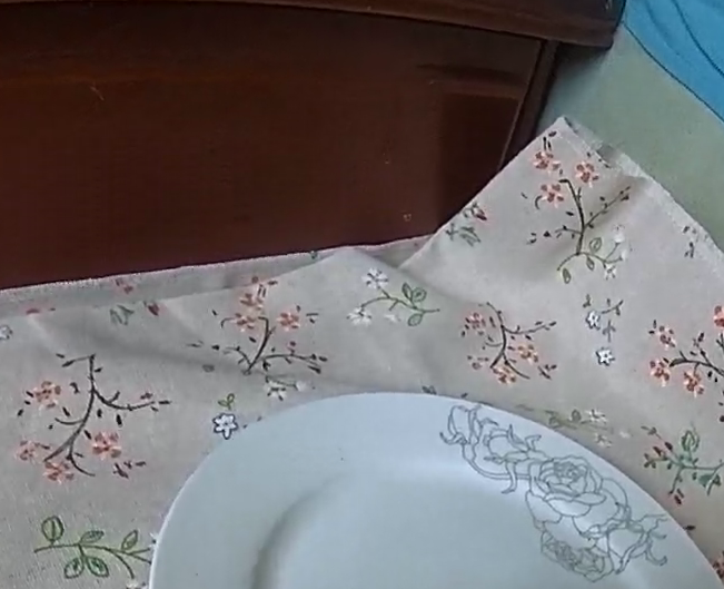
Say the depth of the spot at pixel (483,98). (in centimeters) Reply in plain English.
The z-distance from the camera to the spot at pixel (483,98) is 39.3 cm.
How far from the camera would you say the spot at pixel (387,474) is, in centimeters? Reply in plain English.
In this image, the depth of the spot at pixel (387,474) is roughly 29.5 cm.
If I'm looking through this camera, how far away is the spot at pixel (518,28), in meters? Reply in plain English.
In camera coordinates, the spot at pixel (518,28) has a depth of 0.357 m.
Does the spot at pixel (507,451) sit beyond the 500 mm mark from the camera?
Nope.
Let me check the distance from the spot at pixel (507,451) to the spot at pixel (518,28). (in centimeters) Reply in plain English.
The direct distance between the spot at pixel (507,451) and the spot at pixel (518,28) works out to 18.6 cm.
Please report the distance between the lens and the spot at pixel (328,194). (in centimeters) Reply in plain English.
The distance from the camera to the spot at pixel (328,194) is 38.1 cm.
